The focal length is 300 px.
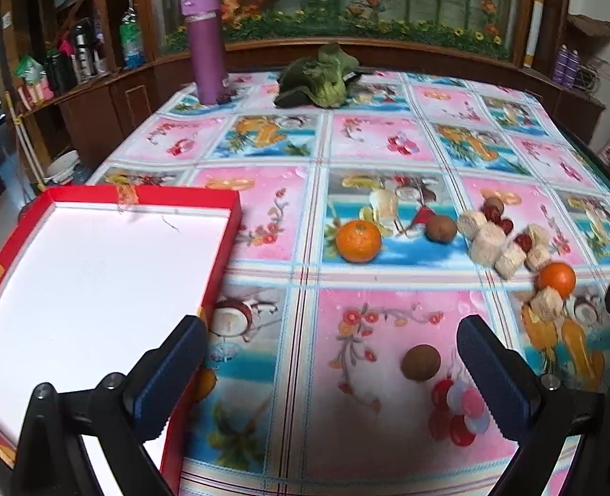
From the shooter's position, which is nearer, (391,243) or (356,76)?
(391,243)

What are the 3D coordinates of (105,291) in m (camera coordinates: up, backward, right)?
(-0.035, -0.189, -0.154)

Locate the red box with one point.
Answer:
[11,248]

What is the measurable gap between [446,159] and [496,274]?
16.2cm

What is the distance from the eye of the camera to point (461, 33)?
0.93 meters

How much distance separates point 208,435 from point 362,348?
0.338 ft

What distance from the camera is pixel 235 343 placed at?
0.565ft

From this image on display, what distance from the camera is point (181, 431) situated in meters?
0.13

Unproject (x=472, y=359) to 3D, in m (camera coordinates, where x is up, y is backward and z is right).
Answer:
(-0.040, -0.087, 0.058)

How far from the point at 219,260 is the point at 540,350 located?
229mm

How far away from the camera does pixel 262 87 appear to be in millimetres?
486

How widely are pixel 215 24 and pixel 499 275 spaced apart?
506 millimetres

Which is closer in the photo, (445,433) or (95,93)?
(445,433)

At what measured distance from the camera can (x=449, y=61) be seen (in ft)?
3.18

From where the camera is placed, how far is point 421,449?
121 millimetres

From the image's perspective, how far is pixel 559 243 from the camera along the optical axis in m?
0.21

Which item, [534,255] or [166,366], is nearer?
[166,366]

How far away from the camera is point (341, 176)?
281 mm
